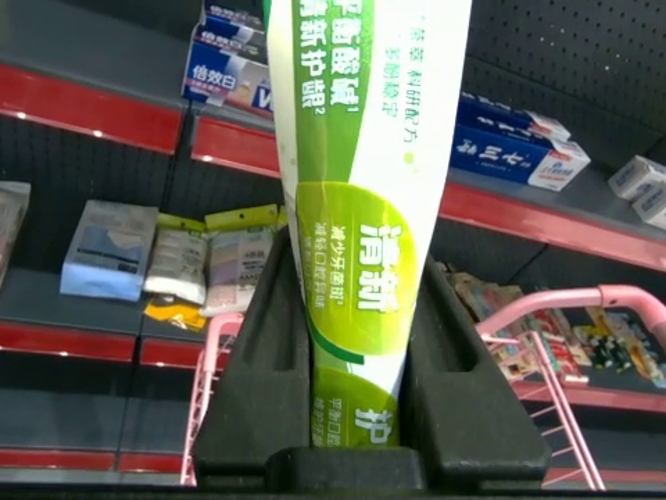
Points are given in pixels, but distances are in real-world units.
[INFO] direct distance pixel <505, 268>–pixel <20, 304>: 0.961 meters.
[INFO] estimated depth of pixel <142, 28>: 0.495 meters.
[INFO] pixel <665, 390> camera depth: 1.174 meters.
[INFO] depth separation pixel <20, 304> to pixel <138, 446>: 0.299 meters.
